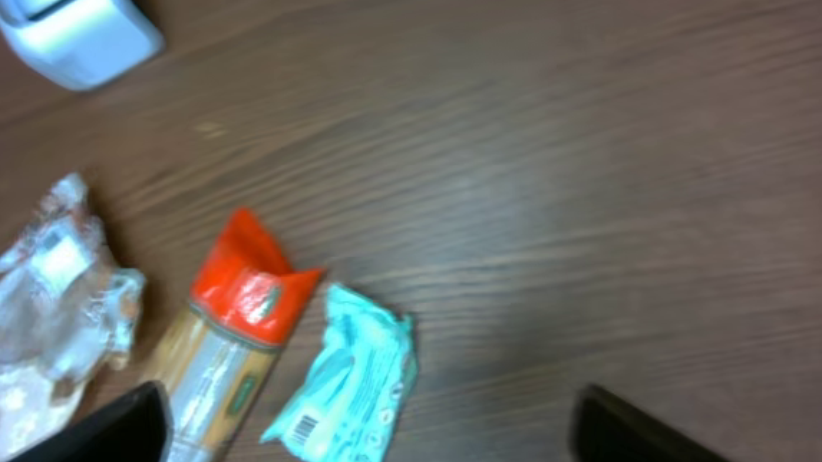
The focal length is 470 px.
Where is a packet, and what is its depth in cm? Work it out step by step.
Position in the image: (333, 426)
Edge pixels: (308, 372), (398, 413)
Size in the image = sqrt((398 - 308)^2 + (413 - 372)^2) = 99 px
Actual size ≈ 6.6 cm
Distance from the camera = focal length * actual size / size in the image = 470 * 6.6 / 99 = 31.3 cm
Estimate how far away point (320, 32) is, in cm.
36.6
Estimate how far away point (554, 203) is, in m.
0.31
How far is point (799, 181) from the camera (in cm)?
28.2
